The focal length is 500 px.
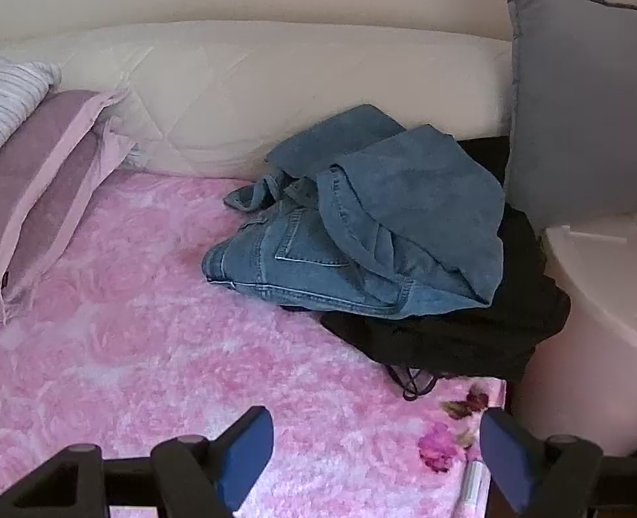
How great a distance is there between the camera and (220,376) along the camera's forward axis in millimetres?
621

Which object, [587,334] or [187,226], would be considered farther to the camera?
[187,226]

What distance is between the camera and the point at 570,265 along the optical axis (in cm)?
69.2

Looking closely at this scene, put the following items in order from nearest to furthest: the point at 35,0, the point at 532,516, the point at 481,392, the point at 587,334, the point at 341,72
the point at 532,516
the point at 481,392
the point at 587,334
the point at 341,72
the point at 35,0

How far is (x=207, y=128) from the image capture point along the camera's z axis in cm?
87.9

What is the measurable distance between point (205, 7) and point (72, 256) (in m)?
0.563

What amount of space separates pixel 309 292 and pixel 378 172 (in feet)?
0.631

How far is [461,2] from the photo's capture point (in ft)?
2.658

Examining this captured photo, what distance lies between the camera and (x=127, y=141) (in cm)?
93.0

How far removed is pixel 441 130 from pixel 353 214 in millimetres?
231

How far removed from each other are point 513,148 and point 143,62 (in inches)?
27.18

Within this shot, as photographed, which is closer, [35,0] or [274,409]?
[274,409]

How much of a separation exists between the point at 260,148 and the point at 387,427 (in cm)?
53.0

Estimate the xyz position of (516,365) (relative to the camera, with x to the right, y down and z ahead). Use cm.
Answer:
(25.0, 13.4, 59.4)

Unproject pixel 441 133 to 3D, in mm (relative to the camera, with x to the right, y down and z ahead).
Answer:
(183, -194, 738)

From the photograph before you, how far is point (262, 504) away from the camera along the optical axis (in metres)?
0.491

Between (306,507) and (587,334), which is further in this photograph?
(587,334)

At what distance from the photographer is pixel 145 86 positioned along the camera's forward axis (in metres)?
0.884

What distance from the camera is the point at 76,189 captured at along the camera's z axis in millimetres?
847

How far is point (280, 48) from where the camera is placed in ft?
2.700

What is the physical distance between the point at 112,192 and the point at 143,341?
1.269 feet

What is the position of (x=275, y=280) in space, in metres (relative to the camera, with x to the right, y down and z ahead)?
(-0.055, 0.027, 0.647)

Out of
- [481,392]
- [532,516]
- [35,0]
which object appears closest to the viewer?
[532,516]
